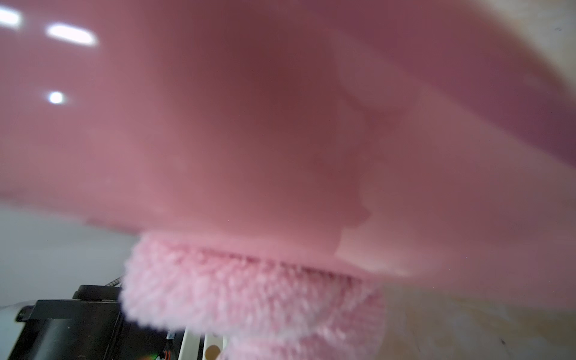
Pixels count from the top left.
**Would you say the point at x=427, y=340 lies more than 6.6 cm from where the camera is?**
Yes

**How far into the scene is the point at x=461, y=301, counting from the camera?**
Around 12.3 cm.

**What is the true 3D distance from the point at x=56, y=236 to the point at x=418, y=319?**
Close to 64.8 cm.

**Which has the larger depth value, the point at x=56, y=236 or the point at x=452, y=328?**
Looks like the point at x=56, y=236.

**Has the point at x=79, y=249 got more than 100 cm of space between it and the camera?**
No

